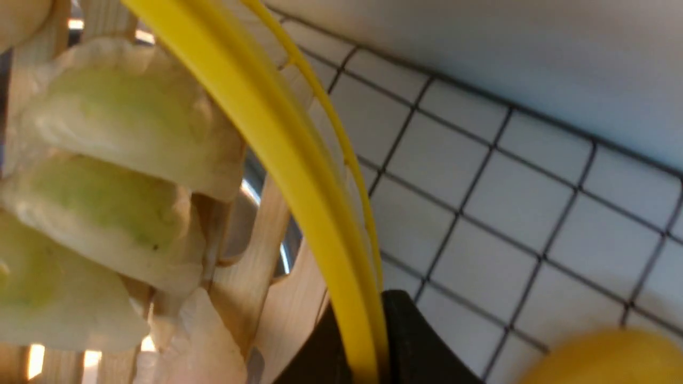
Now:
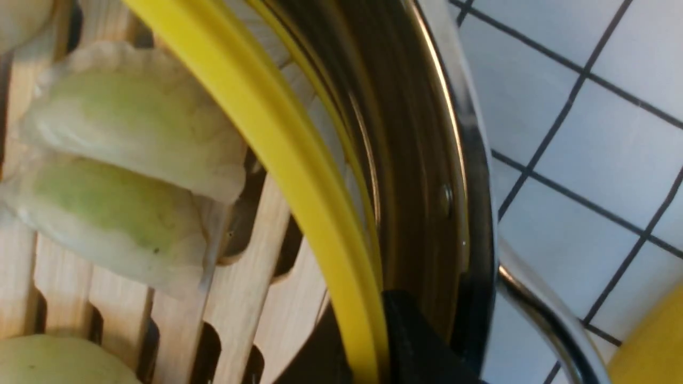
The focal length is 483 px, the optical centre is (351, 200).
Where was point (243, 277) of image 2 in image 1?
moved
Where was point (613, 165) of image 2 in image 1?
[483, 277]
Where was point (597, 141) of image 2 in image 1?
[471, 261]
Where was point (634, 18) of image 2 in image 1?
[489, 182]
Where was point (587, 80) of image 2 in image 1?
[462, 220]
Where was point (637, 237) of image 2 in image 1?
[503, 328]
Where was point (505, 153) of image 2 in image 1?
[411, 268]
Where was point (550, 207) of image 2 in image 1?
[443, 306]
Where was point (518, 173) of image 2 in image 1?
[421, 282]
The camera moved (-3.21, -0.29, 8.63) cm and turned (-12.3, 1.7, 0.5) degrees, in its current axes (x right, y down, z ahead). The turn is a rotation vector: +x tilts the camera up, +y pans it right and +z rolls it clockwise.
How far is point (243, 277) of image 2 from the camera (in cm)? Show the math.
Match in image 1: it moved, so can't triangulate
Estimated depth ≈ 13.1 cm
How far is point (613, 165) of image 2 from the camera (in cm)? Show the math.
Match in image 1: (483, 277)
Lens distortion: small
With the camera's turn undone = (483, 277) rotated by (12.3, -1.7, -0.5) degrees = (467, 171)
Parallax in x = 467 - 613 = -146 px
Pixels from centre = 467 - 351 = 116 px
Depth = (focal length · move right - pixels from centre · move ahead) / parallax = (483 · (-3.21) - 116 · 8.63) / (-146) = (-1550.43 - 1001.08) / (-146) = -2551.51 / (-146) = 17.5 cm
